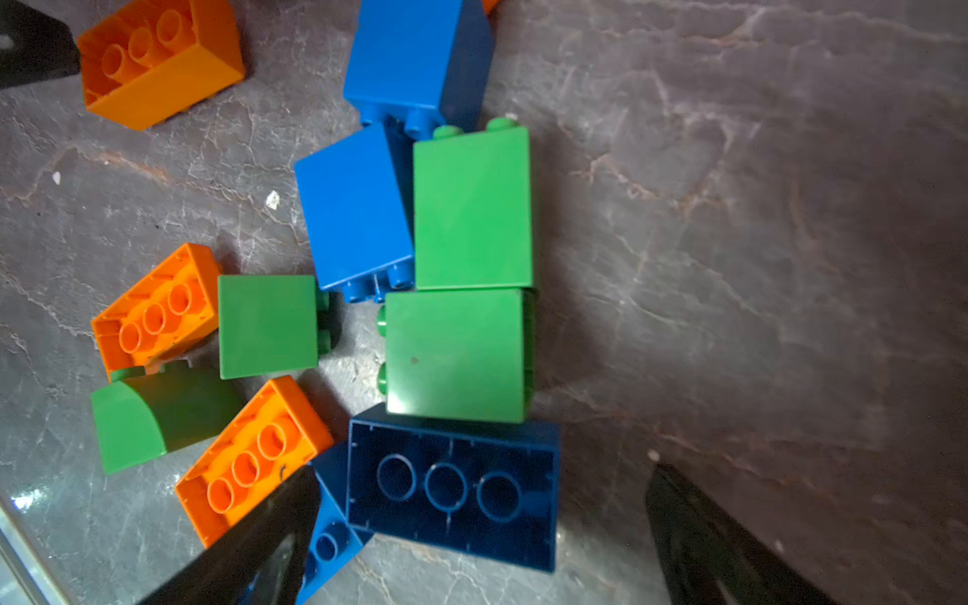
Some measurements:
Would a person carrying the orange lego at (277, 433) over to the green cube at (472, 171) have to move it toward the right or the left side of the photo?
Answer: right
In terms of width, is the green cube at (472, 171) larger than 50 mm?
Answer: Nope.
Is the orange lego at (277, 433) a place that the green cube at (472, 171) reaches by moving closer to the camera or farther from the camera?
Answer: farther
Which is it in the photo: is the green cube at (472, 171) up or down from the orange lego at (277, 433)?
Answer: up
